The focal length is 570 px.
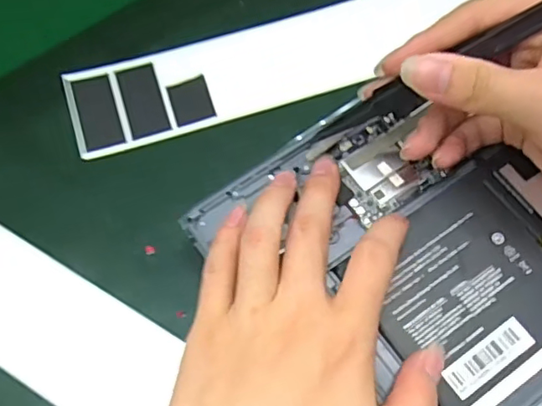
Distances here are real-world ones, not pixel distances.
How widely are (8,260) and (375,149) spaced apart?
0.21 meters

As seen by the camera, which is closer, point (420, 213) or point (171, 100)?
point (420, 213)

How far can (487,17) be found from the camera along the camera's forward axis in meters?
0.24

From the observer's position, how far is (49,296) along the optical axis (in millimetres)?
307

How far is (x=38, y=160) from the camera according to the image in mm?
325

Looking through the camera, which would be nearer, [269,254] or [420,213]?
[269,254]

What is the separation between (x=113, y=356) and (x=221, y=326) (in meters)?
0.09

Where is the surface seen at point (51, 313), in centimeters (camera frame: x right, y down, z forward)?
(-11.8, 5.9, 30.2)

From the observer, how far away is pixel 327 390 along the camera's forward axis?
20.7 cm

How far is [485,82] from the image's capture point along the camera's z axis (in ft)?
0.76

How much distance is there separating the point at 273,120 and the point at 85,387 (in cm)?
17.5

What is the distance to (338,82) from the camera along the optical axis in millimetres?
328

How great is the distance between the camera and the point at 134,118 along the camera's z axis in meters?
0.34

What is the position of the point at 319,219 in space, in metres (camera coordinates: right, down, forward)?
(0.022, 0.008, 0.253)

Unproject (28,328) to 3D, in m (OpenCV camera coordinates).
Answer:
(-0.127, 0.066, 0.294)

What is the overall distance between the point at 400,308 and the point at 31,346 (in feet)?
0.61

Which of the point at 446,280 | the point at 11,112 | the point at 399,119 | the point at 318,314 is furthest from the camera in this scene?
the point at 11,112

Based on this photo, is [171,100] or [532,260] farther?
[171,100]

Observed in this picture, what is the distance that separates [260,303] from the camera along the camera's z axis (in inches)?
9.17

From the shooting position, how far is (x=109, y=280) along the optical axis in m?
0.29

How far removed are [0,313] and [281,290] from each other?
159 millimetres

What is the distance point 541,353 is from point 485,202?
75 mm

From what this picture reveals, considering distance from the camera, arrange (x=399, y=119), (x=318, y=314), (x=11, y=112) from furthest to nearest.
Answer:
(x=11, y=112), (x=399, y=119), (x=318, y=314)
